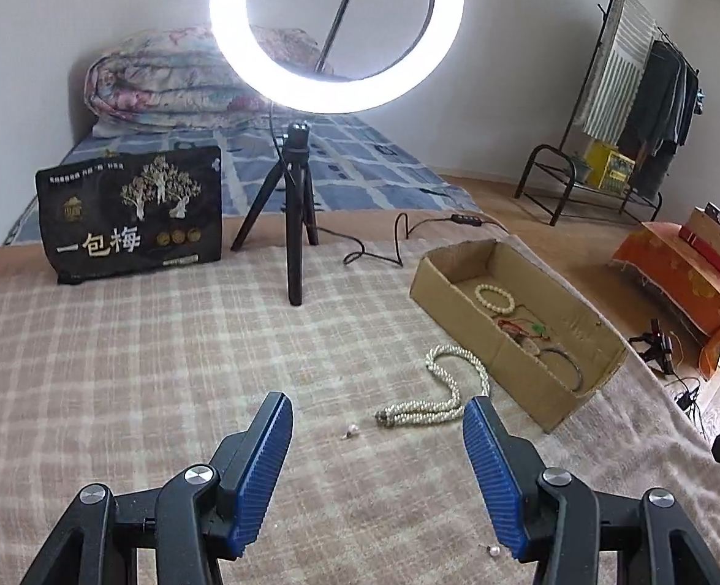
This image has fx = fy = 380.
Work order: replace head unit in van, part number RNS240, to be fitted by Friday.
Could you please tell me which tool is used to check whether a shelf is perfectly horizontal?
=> A spirit level
How far does the cardboard box located at <521, 370> sit from point <353, 84>?
=> Just about 13.5 in.
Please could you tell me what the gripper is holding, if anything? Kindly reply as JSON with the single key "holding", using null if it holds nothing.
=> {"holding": null}
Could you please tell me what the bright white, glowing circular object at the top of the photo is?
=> It is a ring light.
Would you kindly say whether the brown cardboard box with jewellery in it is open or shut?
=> Open at the top
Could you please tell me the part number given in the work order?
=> RNS240
